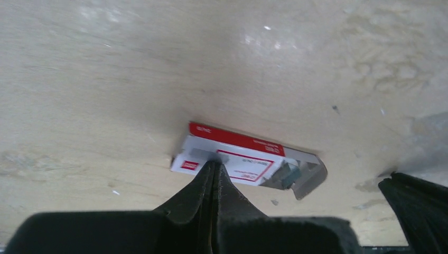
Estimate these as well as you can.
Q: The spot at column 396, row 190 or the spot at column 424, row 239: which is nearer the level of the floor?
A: the spot at column 396, row 190
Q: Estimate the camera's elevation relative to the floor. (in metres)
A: around 0.098 metres
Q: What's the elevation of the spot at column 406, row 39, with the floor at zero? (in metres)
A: around 0.000 metres
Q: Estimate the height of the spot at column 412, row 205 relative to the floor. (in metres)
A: around 0.034 metres
